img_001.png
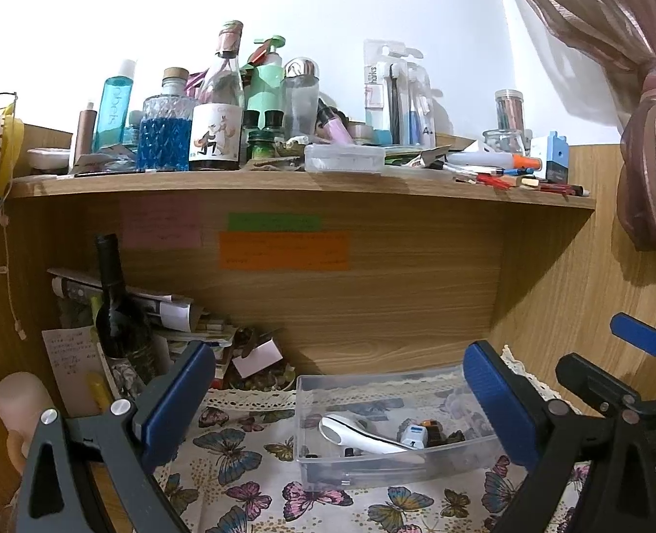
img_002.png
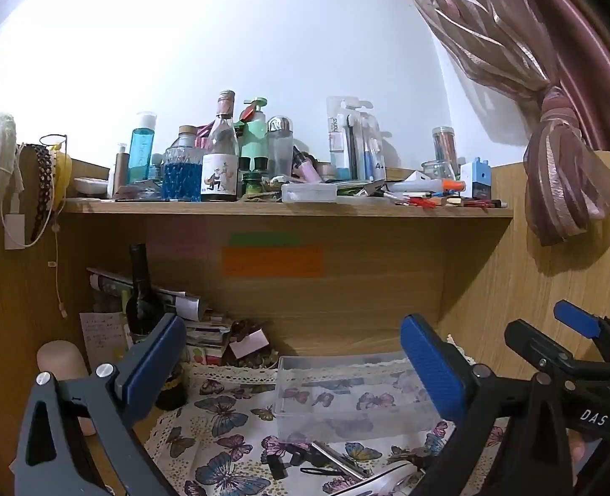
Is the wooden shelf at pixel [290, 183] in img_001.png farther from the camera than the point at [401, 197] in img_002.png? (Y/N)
N
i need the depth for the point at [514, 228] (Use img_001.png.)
~47 cm
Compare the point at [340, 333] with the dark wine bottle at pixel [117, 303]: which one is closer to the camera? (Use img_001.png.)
the dark wine bottle at pixel [117, 303]
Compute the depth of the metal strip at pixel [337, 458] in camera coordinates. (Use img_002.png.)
~26 cm
